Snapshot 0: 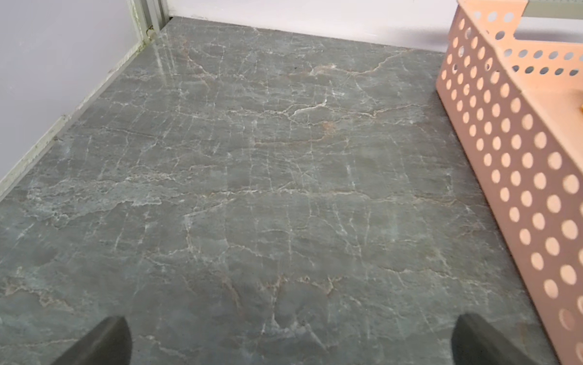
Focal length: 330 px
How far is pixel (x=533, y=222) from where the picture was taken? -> 19.4 cm.
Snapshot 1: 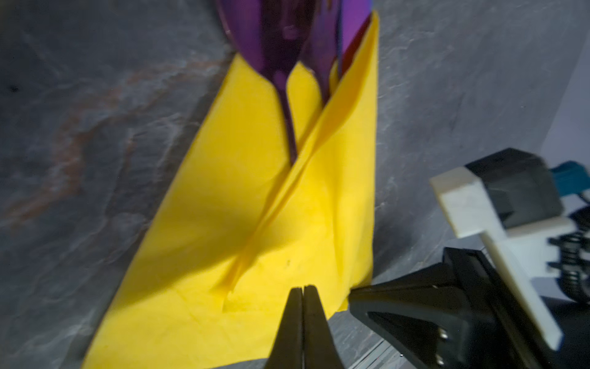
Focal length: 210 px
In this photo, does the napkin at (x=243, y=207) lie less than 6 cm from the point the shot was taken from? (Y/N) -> N.
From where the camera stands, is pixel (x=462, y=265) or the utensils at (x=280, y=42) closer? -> The utensils at (x=280, y=42).
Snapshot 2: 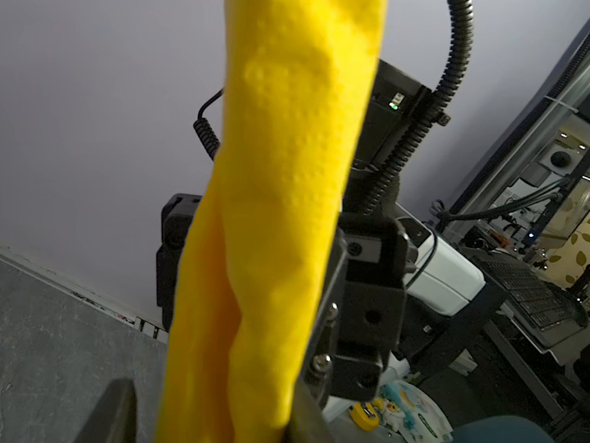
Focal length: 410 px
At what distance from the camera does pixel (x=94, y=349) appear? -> 60.8 cm.
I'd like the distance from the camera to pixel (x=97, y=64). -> 55.6 cm.
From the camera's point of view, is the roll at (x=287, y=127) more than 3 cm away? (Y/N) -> Y.
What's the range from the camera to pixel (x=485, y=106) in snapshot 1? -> 20.6 cm.
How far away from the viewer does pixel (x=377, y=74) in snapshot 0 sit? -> 34.4 cm.
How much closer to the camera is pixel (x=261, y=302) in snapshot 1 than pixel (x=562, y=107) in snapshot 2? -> 57.1 cm.
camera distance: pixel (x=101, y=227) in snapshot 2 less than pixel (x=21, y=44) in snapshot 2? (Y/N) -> N.
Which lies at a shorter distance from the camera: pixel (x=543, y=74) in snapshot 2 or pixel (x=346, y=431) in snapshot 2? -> Pixel (x=543, y=74) in snapshot 2.
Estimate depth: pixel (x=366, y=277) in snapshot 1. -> 16.9 cm.
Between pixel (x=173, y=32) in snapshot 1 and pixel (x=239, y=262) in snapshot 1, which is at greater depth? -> Pixel (x=239, y=262) in snapshot 1.
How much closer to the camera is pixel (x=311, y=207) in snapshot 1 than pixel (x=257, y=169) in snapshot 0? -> 14.0 cm.
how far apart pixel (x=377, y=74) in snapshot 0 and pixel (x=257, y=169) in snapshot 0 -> 17.5 cm.
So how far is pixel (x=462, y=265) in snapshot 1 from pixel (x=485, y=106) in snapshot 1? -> 15.2 cm.
